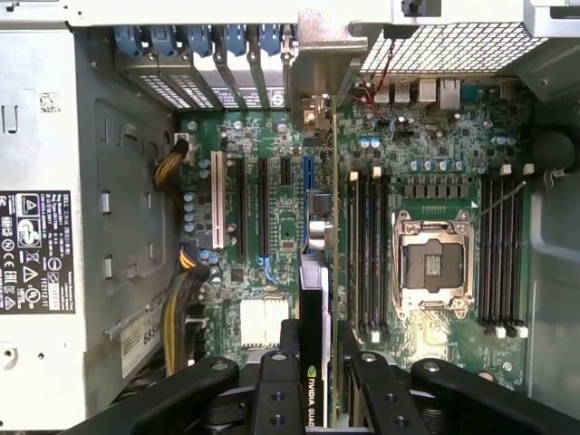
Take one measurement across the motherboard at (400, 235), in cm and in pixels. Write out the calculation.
Real size ≈ 32.0 cm
Edges: (181, 234), (527, 236)
Size in the image = sqrt((527 - 181)^2 + (236 - 234)^2) = 346 px
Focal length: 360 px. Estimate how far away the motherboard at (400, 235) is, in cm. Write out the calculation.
Depth = focal length * real size / size in the image = 360 * 32.0 / 346 = 33.3 cm
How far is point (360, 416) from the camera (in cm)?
9.4
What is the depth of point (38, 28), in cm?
17.5
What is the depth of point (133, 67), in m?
0.214
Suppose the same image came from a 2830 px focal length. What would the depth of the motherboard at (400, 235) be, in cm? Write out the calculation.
Depth = focal length * real size / size in the image = 2830 * 32.0 / 346 = 261.7 cm
